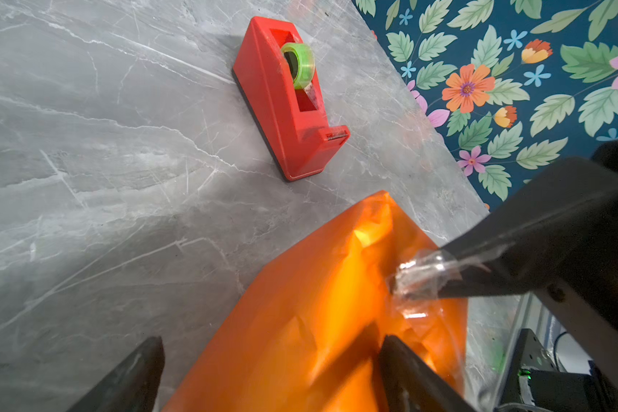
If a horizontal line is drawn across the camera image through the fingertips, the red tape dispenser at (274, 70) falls above it.
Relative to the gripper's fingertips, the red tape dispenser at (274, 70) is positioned 0.2 centimetres left, 9.5 centimetres up and 21.5 centimetres forward.
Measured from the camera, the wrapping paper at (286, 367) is 7.9 centimetres away.
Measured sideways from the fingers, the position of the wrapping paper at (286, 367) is 0.3 centimetres right.
